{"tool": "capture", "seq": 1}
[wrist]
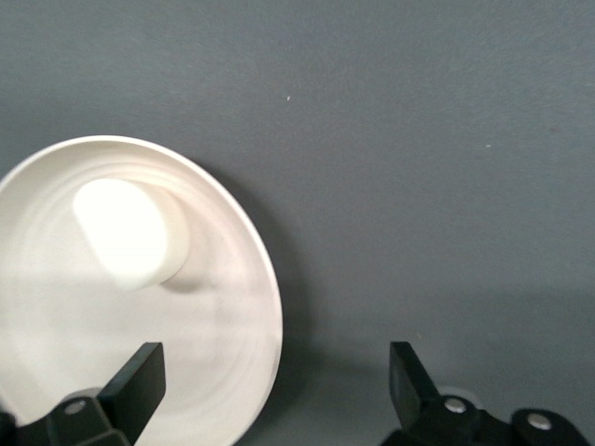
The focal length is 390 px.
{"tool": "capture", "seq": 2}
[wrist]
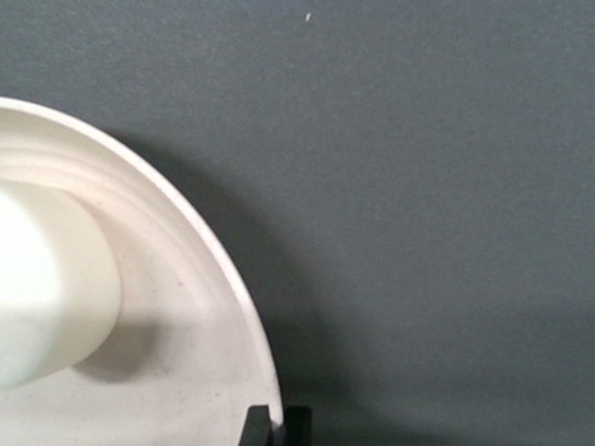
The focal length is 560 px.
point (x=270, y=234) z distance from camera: 17.4 centimetres.
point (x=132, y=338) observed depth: 18.4 centimetres.
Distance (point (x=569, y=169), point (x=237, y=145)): 9.7 centimetres.
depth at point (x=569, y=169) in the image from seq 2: 15.5 centimetres.
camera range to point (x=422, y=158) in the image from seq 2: 16.3 centimetres.
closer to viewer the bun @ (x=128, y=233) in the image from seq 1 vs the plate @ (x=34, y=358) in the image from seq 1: The bun.
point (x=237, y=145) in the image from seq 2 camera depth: 17.4 centimetres.
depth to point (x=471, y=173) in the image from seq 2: 16.1 centimetres.
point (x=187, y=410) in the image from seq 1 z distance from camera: 23.3 centimetres.
